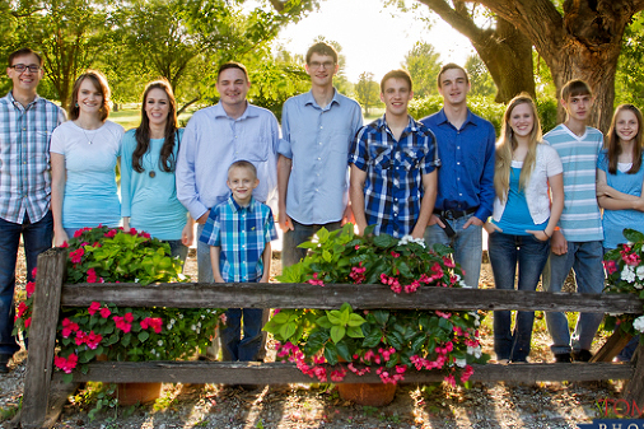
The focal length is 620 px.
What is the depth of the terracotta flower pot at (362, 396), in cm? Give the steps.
Opposite edges: (336, 388), (397, 388)
Real span ~ 37.6 cm
Apparent span = 397 - 336 = 61 px
Distance from the camera = focal length * real span / apparent span = 620 * 37.6 / 61 = 382.2 cm
